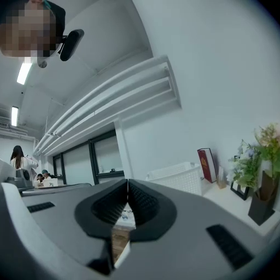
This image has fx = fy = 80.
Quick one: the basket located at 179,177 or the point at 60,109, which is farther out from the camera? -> point at 60,109
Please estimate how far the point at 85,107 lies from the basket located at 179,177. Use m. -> 1.44
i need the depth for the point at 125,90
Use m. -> 0.99
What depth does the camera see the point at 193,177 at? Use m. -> 0.44
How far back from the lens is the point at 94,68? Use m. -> 1.34
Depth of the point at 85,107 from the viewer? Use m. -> 1.07
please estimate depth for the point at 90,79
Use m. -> 1.57
